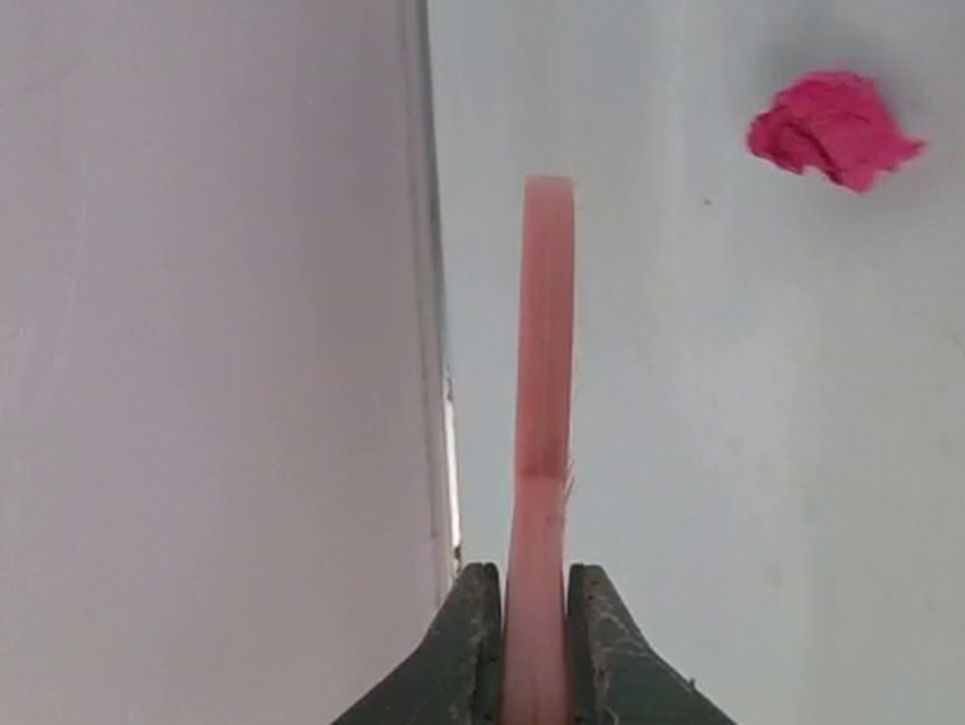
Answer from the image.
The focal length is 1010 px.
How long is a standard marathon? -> About 42.2 kilometres
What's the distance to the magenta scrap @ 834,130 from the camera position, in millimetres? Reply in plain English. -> The magenta scrap @ 834,130 sits 282mm from the camera.
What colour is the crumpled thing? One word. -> Pink
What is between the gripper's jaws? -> A long, pink, stick-like object is between the jaws.
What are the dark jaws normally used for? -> They are used for gripping and holding objects.
